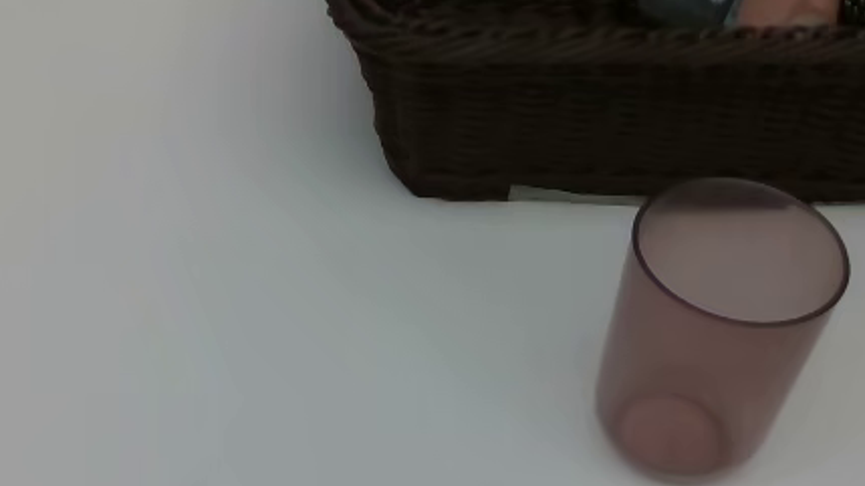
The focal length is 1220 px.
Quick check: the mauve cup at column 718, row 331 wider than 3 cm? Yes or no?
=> yes
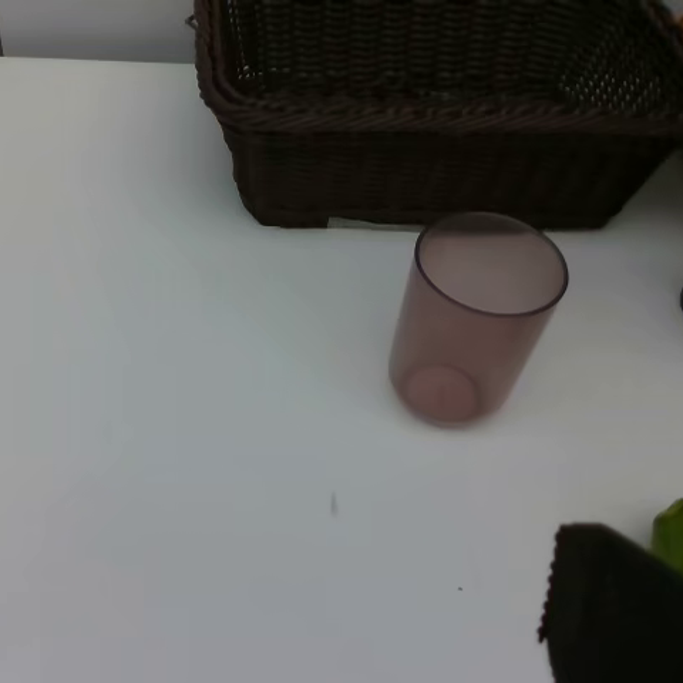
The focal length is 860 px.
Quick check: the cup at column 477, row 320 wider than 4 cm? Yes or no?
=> yes
